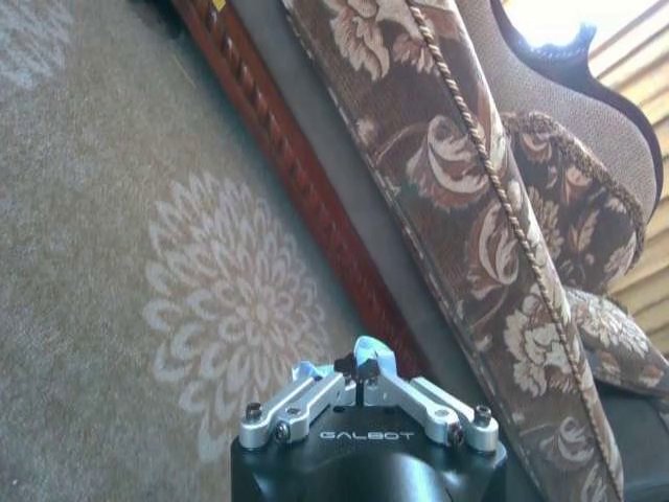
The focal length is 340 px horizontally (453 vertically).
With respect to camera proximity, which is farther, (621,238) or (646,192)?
(646,192)

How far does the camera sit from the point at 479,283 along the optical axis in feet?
2.09

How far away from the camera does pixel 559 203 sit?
1228mm

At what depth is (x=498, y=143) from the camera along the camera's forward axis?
1.901 feet

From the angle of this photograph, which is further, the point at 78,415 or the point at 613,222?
the point at 613,222

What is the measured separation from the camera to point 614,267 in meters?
1.36

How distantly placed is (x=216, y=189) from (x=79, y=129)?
0.744 feet

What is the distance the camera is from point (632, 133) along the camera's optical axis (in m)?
1.47

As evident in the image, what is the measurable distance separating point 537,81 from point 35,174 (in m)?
1.62

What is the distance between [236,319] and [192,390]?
0.427ft

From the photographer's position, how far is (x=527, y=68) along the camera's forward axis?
54.71 inches

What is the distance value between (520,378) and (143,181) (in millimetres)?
754

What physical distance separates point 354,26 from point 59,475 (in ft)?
1.73

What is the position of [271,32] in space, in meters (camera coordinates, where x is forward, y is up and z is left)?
(0.595, 0.290, 0.117)

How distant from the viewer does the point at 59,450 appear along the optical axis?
0.32 meters

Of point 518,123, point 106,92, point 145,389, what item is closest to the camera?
point 145,389

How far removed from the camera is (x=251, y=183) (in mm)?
748

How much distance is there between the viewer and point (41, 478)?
300 millimetres

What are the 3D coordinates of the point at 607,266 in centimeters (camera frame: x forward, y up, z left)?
(135.1, -3.8, -108.2)

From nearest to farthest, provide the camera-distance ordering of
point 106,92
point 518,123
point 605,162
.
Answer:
point 106,92 < point 518,123 < point 605,162

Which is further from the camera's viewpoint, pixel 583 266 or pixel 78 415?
pixel 583 266

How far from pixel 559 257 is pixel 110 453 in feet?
4.71

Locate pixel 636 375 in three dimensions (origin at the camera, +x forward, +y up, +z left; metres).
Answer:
(1.004, -0.274, -0.888)
